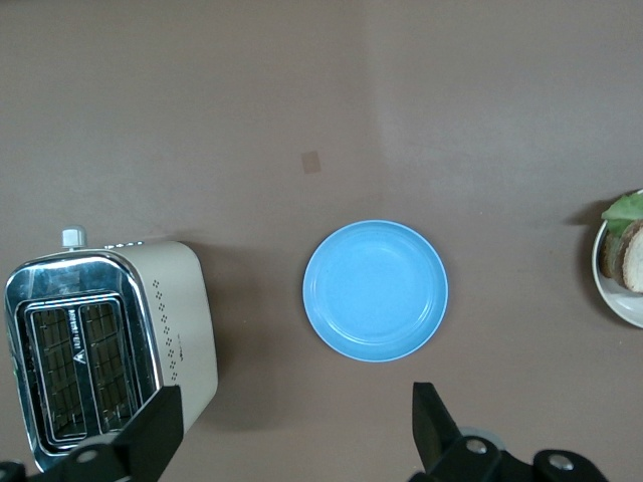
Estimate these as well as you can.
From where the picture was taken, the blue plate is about 55.2 cm away.
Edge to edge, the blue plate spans 19.8 cm.
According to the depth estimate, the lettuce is 48.7 cm from the camera.
